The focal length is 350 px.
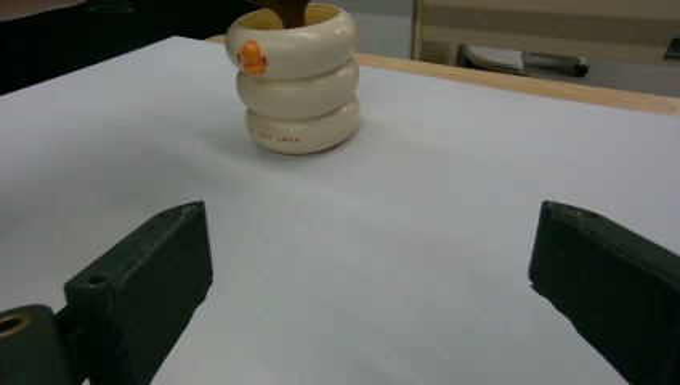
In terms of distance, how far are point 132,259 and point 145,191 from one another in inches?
9.40

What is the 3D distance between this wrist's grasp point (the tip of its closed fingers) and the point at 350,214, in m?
0.12

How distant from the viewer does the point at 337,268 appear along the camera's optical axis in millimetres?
202

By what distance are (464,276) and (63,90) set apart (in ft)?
1.74

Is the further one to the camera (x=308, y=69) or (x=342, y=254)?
(x=308, y=69)

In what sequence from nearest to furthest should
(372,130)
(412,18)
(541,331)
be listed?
(541,331) → (372,130) → (412,18)

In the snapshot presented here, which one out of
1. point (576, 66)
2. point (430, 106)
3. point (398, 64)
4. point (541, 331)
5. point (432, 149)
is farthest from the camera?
point (576, 66)

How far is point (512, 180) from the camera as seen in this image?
0.25 metres

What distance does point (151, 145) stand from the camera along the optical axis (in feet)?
1.07

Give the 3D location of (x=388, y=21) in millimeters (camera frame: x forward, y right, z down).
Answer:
(1435, 205, -705)

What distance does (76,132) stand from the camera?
0.36 metres

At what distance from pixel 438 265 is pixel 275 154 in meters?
0.17

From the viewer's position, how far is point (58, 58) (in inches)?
27.71

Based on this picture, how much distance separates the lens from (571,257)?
79mm

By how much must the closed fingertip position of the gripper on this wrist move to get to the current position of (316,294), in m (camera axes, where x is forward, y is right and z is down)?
(0.078, -0.021, 0.049)

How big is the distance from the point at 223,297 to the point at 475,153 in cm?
21.5

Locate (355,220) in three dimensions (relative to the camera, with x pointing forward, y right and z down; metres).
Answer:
(0.231, 0.011, 0.019)

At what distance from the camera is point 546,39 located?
1199mm

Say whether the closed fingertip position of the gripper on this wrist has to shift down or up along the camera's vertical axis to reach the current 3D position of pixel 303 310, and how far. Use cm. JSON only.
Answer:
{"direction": "down", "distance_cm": 5.6}

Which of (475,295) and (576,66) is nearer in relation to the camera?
(475,295)

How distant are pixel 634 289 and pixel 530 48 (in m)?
1.44

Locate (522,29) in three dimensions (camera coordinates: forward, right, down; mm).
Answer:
(1221, 645, -574)

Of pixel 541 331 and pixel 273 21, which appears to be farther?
pixel 273 21

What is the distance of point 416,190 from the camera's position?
251 millimetres

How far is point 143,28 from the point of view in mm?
834

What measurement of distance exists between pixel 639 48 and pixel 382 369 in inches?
55.01

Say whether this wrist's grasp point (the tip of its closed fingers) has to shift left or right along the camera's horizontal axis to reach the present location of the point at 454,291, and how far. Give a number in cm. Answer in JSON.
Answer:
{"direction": "right", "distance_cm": 5.3}
